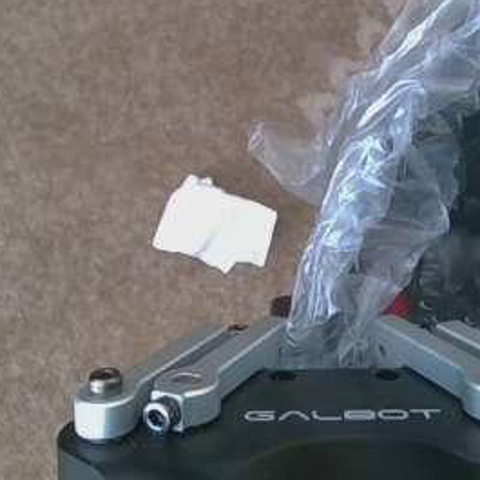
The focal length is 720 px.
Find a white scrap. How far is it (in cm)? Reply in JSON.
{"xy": [214, 225], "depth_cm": 50.4}
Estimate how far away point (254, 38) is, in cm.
59.2
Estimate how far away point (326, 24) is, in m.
0.609
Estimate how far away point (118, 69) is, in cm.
56.1
